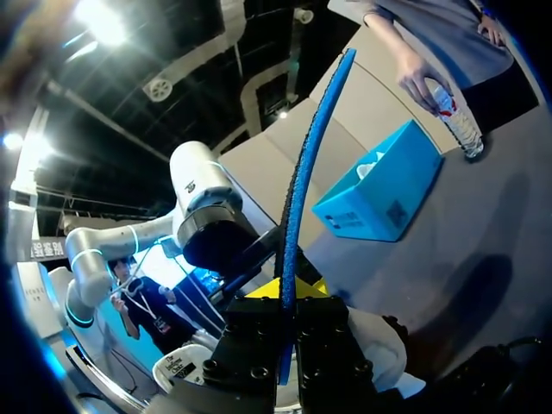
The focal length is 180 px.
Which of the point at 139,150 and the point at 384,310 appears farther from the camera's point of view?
the point at 139,150

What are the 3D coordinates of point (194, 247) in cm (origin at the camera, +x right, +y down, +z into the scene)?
(-8.7, 3.3, 15.1)

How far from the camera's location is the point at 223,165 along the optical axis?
1.791 meters

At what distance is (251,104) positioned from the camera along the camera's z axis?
4316 millimetres

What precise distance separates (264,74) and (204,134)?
2.252m

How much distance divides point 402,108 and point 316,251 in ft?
6.259

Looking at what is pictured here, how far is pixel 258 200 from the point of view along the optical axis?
5.894 ft

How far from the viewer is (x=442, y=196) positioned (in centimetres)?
27.0

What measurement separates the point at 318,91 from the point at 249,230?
2.391m

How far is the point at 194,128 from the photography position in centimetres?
383.3

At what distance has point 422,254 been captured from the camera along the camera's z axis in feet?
0.729

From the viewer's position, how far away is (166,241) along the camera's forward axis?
0.550 meters

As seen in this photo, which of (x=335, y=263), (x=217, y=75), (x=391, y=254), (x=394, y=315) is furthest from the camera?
(x=217, y=75)

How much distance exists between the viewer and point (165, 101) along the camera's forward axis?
2672 mm

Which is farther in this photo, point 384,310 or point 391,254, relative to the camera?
point 391,254

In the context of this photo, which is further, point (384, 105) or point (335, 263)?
point (384, 105)

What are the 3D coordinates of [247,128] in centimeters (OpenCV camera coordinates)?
(-125.2, -255.2, 500.1)

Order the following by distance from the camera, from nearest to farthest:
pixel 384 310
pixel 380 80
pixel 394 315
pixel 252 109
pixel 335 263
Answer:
pixel 394 315 → pixel 384 310 → pixel 335 263 → pixel 380 80 → pixel 252 109

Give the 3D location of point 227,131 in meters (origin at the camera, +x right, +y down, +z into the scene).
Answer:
(-1.746, -2.305, 4.626)

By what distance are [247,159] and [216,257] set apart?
1.867m

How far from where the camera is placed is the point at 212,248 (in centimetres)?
16.7

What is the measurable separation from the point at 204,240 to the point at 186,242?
0.70 inches

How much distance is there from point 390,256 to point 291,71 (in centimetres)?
535.4
